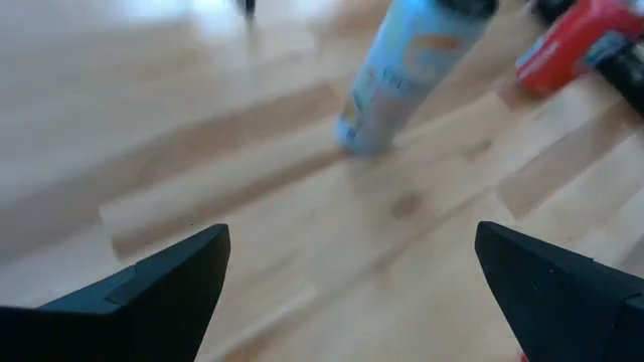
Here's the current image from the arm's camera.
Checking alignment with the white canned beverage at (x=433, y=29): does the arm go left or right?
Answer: Right, as far as I can tell.
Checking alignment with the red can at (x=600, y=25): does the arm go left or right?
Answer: Right, as far as I can tell.
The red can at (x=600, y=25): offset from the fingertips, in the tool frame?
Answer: It's 260 mm to the right, 93 mm up and 256 mm forward.
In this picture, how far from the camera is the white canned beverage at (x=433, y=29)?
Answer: Somewhere near 181 mm.
